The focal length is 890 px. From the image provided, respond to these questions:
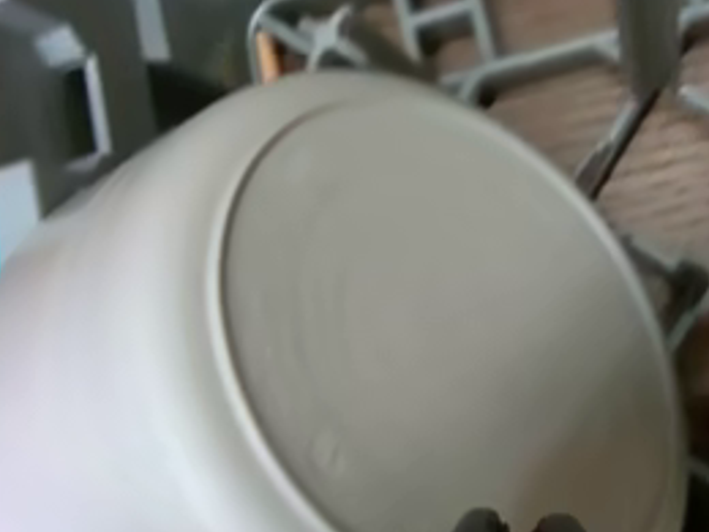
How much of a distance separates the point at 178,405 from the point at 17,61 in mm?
90

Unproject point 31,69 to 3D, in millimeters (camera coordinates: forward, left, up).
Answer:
(171, 57, 36)

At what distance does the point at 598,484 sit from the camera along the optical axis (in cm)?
13.0

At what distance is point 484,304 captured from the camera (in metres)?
0.132

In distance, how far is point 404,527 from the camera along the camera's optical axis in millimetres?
112

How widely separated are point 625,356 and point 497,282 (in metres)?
0.028

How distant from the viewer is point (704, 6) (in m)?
0.199

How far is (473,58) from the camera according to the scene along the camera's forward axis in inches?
9.03

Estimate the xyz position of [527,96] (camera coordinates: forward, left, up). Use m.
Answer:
(0.226, -0.045, 0.044)

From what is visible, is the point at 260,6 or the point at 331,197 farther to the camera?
the point at 260,6

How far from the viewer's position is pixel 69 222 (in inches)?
5.20

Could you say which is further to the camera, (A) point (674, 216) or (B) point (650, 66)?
(A) point (674, 216)

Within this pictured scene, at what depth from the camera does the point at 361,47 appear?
163mm

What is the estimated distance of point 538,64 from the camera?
8.49 inches

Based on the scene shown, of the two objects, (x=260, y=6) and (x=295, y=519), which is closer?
(x=295, y=519)

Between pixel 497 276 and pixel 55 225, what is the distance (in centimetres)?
6.5

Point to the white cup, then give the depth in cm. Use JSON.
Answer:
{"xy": [334, 391], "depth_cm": 11.4}
